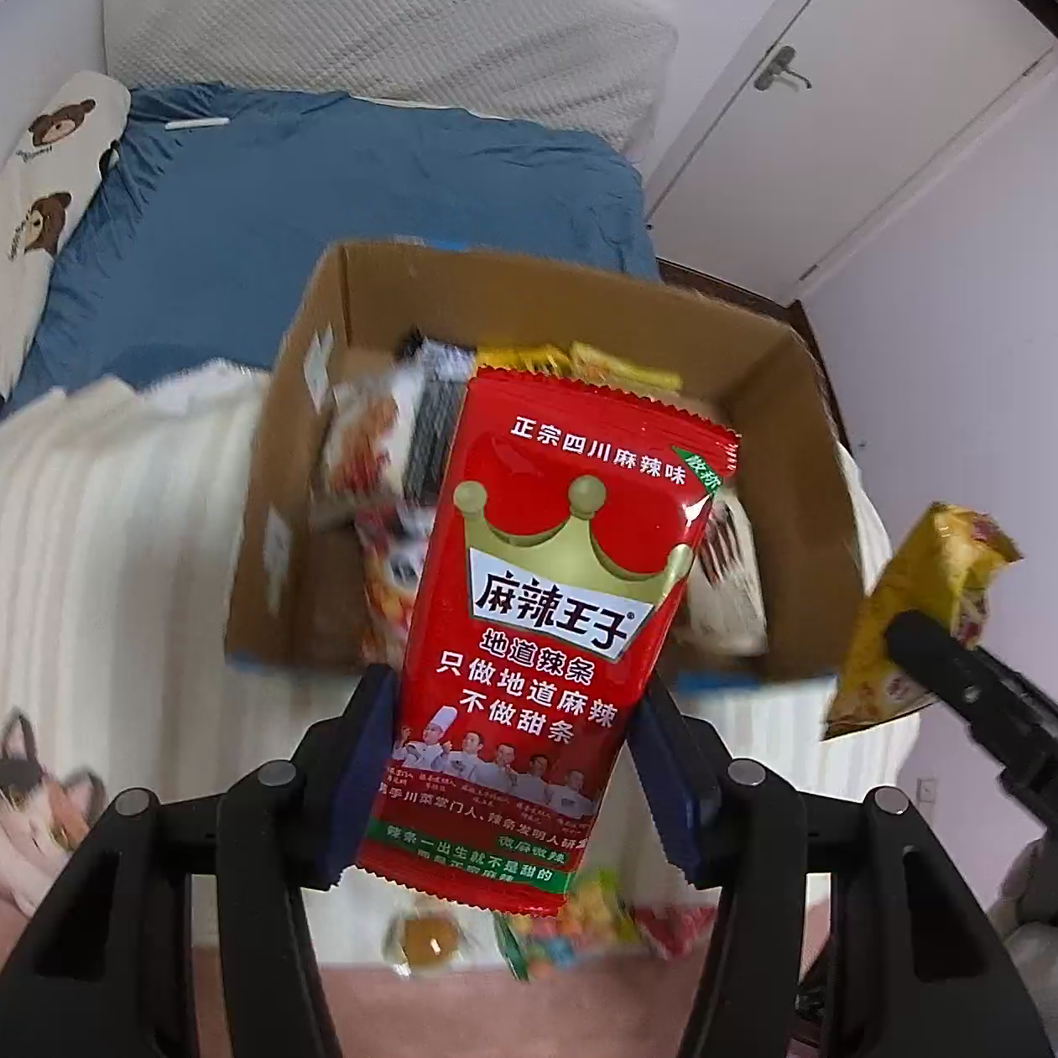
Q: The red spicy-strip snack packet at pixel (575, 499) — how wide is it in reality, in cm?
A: 4.9 cm
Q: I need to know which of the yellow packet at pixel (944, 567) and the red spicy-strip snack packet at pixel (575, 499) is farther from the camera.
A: The yellow packet
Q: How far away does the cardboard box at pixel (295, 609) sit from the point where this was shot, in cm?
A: 30.6 cm
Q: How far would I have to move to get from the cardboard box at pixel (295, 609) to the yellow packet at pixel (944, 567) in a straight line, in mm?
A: 339 mm
